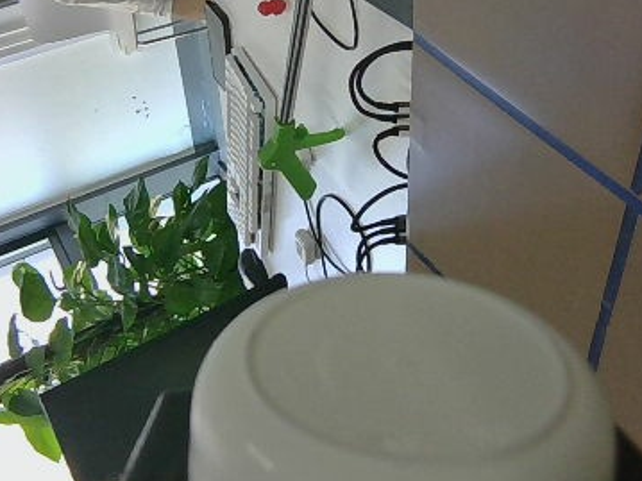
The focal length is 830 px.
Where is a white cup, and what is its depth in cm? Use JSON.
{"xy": [403, 415], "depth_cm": 10.5}
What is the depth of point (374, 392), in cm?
10.9
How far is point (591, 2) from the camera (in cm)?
49.8
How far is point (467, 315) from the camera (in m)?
0.124
